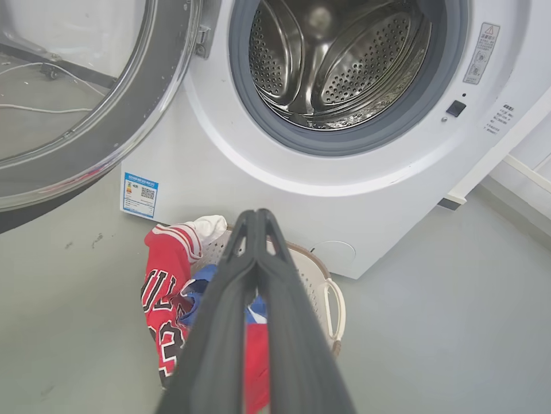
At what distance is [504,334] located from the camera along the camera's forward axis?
0.85 m

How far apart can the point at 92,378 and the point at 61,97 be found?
886 mm

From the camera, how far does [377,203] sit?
0.57 meters

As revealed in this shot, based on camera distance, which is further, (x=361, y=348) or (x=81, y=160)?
(x=361, y=348)

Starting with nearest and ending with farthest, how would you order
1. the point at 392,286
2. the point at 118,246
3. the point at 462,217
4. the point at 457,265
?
the point at 118,246 → the point at 392,286 → the point at 457,265 → the point at 462,217

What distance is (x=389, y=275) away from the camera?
0.85 m

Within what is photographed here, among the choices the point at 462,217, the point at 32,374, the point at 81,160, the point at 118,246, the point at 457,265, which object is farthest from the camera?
the point at 462,217

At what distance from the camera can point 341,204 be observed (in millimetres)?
574

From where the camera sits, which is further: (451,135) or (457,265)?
(457,265)

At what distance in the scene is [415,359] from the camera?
0.67m

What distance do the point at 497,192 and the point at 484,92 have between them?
1.47 meters

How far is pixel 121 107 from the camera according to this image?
0.988ft

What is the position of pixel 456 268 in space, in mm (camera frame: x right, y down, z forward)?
(639, 217, 1008)

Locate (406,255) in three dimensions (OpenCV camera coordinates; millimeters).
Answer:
(434, 161, 952)

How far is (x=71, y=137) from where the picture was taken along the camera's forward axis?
28.1 cm

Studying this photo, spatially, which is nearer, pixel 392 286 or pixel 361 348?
pixel 361 348

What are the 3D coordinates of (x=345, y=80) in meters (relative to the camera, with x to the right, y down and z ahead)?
(0.200, -0.364, 0.806)

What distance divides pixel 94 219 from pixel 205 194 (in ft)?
0.90

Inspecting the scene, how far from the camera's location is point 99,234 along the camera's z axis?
59.7cm

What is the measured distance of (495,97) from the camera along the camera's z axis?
42.4cm

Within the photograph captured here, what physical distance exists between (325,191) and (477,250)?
3.146 ft

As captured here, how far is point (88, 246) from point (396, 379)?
0.72 meters

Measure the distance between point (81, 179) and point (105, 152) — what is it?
0.04 m
